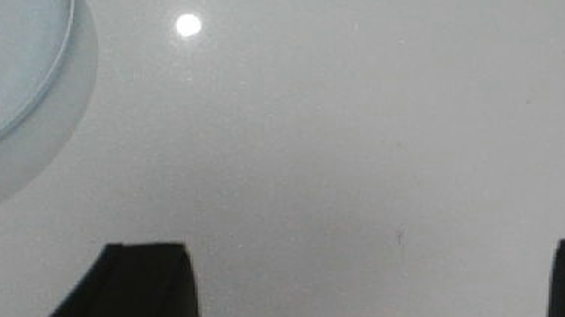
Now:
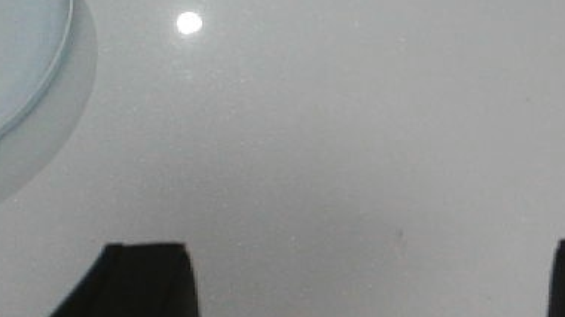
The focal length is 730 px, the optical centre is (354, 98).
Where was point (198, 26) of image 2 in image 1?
[198, 28]
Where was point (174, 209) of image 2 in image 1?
[174, 210]
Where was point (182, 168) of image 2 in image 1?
[182, 170]
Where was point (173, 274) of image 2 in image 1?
on the gripper
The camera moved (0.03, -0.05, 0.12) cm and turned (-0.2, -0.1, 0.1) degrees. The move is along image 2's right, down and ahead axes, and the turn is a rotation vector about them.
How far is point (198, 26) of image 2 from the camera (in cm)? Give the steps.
Same point in image 1: (198, 28)
Lens distortion: small
With the camera's turn undone = (198, 28) rotated by (0.2, 0.1, -0.1) degrees = (199, 26)
Parallax in x = 199 - 198 = 1 px, too small to triangulate
Estimated depth ~ 41.6 cm
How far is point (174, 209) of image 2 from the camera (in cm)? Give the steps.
Same point in image 1: (174, 210)
Lens distortion: small
With the camera's turn undone = (174, 210) rotated by (0.2, 0.1, -0.1) degrees = (176, 208)
Parallax in x = 176 - 174 = 2 px, too small to triangulate
Estimated depth ~ 37.4 cm
